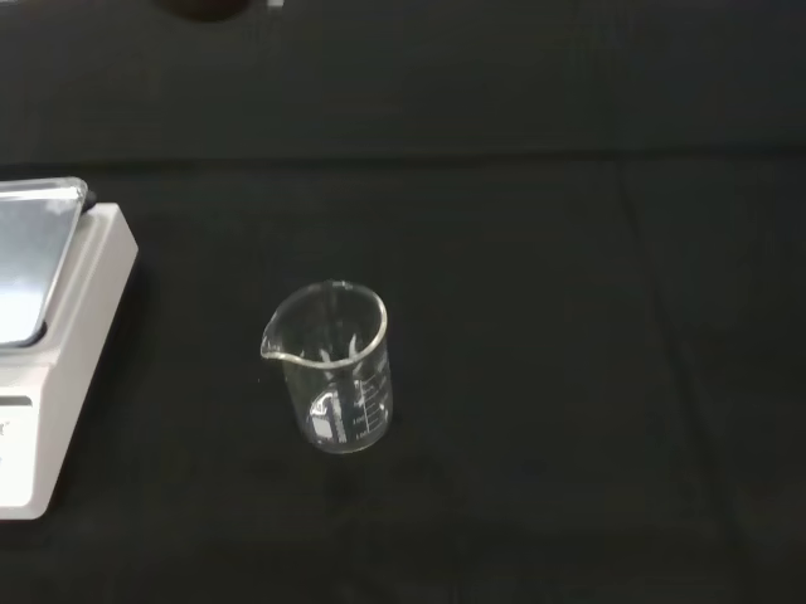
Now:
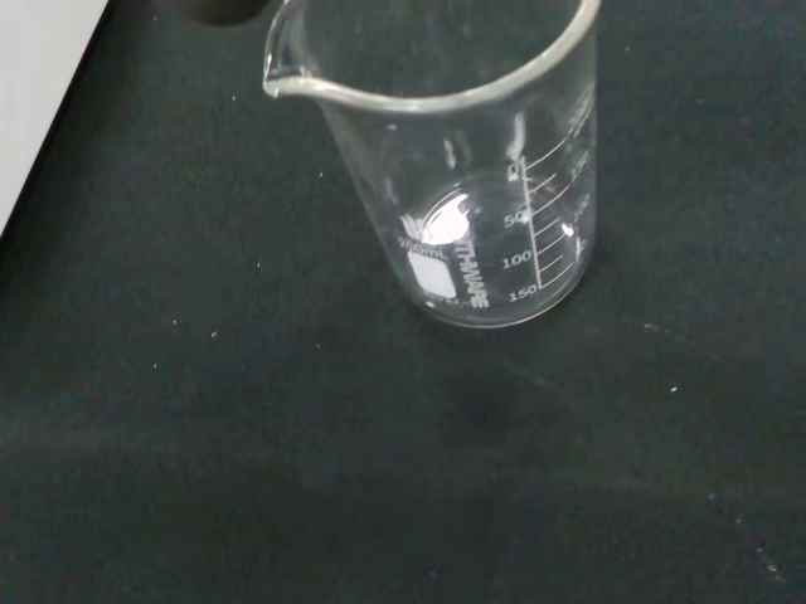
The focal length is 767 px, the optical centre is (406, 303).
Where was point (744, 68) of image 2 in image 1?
[459, 332]
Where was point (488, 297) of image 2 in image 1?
[346, 437]
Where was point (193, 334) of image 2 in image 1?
[197, 462]
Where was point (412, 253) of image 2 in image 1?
[314, 418]
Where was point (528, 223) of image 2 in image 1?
[363, 404]
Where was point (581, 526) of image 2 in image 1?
[387, 535]
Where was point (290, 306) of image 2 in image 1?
[248, 446]
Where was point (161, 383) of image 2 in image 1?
[182, 486]
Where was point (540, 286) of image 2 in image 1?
[369, 431]
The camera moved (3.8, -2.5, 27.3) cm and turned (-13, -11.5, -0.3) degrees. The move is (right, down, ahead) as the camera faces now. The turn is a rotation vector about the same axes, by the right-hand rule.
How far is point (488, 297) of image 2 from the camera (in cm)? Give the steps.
Match in image 1: (346, 437)
Lens distortion: small
Corrected for the turn = (346, 437) rotated by (13, 11.5, 0.3) degrees = (501, 261)
Disparity in y = 261 - 297 = -36 px
Pixels from centre = 261 - 303 = -42 px
Depth = (focal length × move down - pixels from centre × move ahead) / disparity = (767 × (-2.5) - (-42) × 27.3) / (-36) = (-1917.5 - (-1146.6)) / (-36) = -770.9 / (-36) = 21.4 cm
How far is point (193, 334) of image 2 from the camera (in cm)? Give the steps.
Match in image 1: (197, 462)
Lens distortion: small
Corrected for the turn = (197, 462) rotated by (13, 11.5, 0.3) degrees = (359, 282)
Disparity in x = 359 - 193 = 166 px
Pixels from centre = 359 - 406 = -47 px
Depth = (focal length × move right - pixels from centre × move ahead) / disparity = (767 × 3.8 - (-47) × 27.3) / 166 = (2914.6 - (-1283.1)) / 166 = 4197.7 / 166 = 25.3 cm
